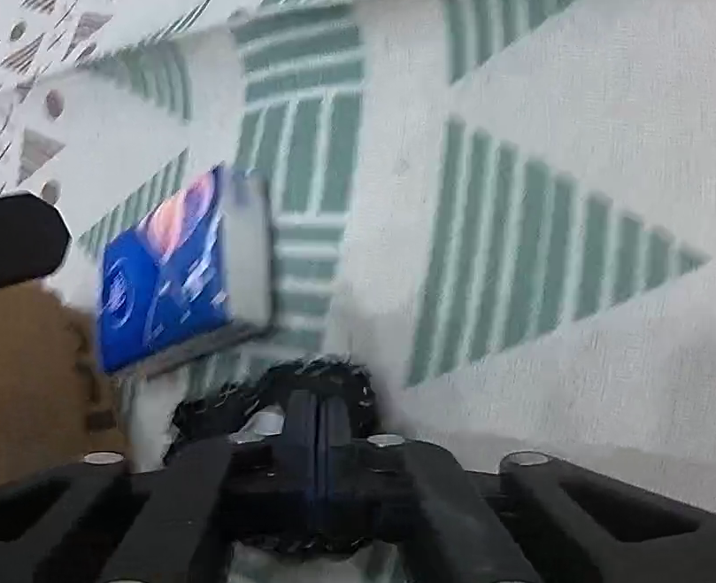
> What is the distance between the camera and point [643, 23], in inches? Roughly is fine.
Approx. 5 in
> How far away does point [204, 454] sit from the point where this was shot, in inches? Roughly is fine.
Approx. 4 in
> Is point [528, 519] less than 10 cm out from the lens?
Yep
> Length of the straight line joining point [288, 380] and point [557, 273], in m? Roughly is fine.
Approx. 0.07 m
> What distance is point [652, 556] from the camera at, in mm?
Approx. 63 mm
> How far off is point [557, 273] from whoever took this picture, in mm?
Approx. 149 mm
